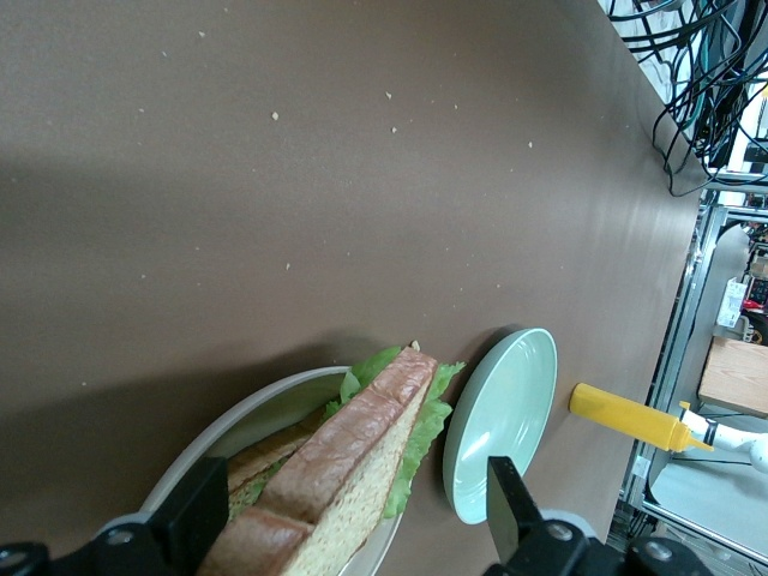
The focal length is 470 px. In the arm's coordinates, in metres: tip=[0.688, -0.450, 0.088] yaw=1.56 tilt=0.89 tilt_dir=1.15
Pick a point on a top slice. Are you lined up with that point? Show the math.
Top slice: pixel (349, 469)
Going straight down, the gripper lands at: (351, 463)
Offset right in the picture: about -0.003 m
Offset up in the picture: about 0.001 m
Picture right, in the arm's axes = (cos(yaw), sin(yaw)) = (cos(1.56), sin(1.56)) = (0.011, 1.000)
Picture up, in the arm's axes = (-sin(yaw), cos(yaw)) = (-1.000, 0.011)
Move = offset right * picture right + offset up * picture up = -0.003 * (0.011, 1.000) + 0.001 * (-1.000, 0.011) = (-0.001, -0.003) m
New position = tip + move = (0.688, -0.450) + (-0.001, -0.003) = (0.687, -0.453) m
Length of the move = sqrt((-0.001)^2 + (-0.003)^2) = 0.003 m
Lined up (within 0.02 m)? 0.003 < 0.02, so yes
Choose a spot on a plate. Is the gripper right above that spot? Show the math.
Plate: pixel (229, 425)
Going straight down, the gripper lands at: (351, 463)
Offset right in the picture: about -0.007 m
Offset up in the picture: about -0.019 m (measured in the arm's xy plane; from this camera angle, the point appears above the landing spot)
Picture right, in the arm's axes = (cos(yaw), sin(yaw)) = (cos(1.56), sin(1.56)) = (0.011, 1.000)
Picture up, in the arm's axes = (-sin(yaw), cos(yaw)) = (-1.000, 0.011)
Move = offset right * picture right + offset up * picture up = -0.007 * (0.011, 1.000) + (-0.019) * (-1.000, 0.011) = (0.019, -0.007) m
New position = tip + move = (0.688, -0.450) + (0.019, -0.007) = (0.707, -0.457) m
Length of the move = sqrt(0.019^2 + (-0.007)^2) = 0.02025 m
Lined up (within 0.02 m)? 0.02025 >= 0.02, so no
